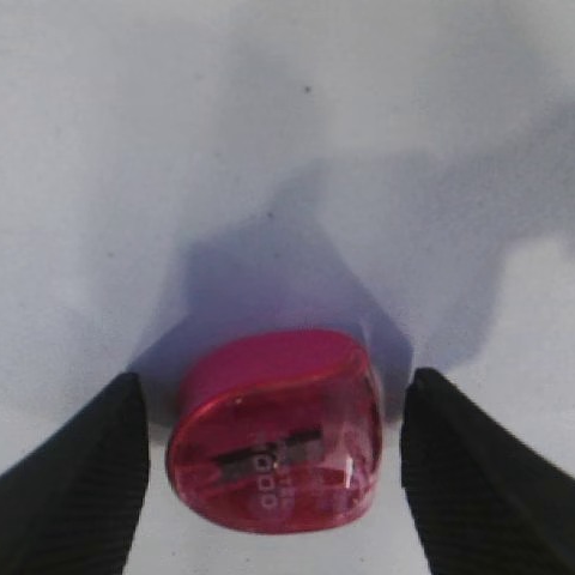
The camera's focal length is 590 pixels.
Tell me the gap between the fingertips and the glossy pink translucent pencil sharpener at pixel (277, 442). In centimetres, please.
1.5 cm

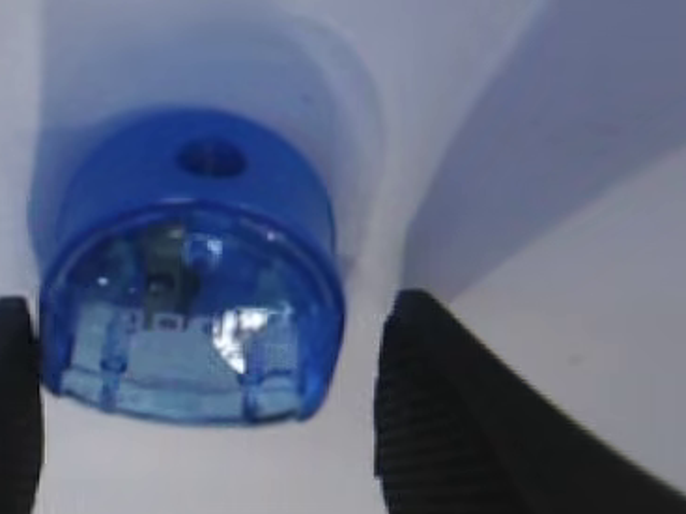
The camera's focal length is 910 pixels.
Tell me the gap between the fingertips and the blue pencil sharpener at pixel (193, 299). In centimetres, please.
1.9 cm

